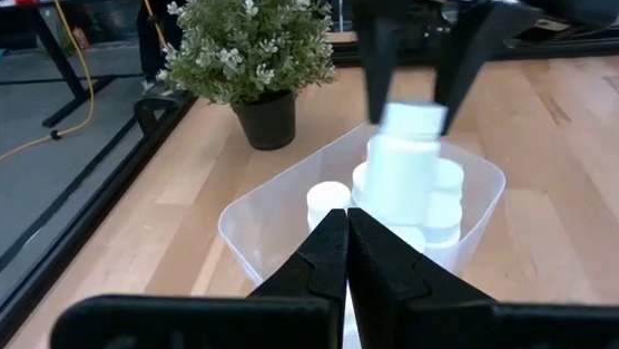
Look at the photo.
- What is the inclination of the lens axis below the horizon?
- 40°
